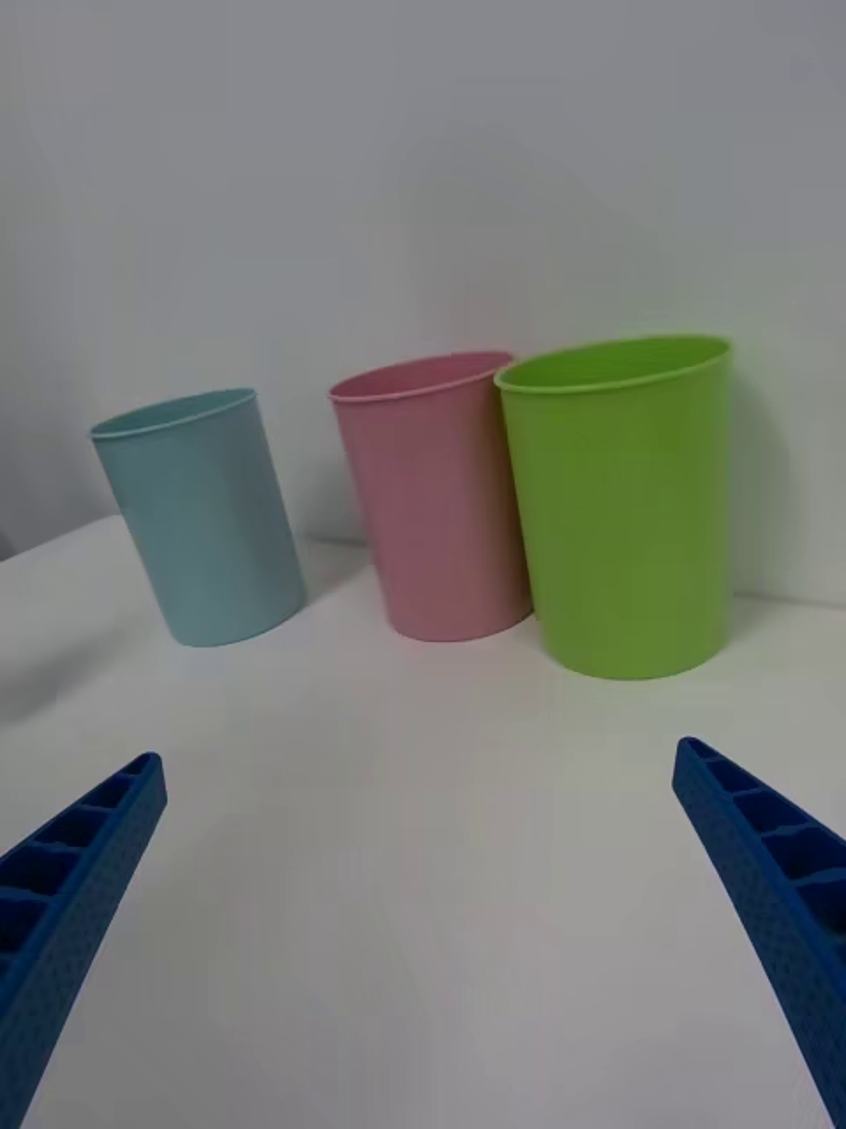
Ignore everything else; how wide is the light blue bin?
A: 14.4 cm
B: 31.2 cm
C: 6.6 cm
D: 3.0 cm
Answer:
A
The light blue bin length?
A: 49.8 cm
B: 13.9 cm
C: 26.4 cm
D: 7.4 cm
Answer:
C
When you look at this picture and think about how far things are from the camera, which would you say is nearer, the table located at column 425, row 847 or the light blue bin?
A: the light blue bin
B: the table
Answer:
B
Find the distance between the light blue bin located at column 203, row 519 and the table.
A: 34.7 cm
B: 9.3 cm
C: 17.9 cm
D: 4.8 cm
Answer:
A
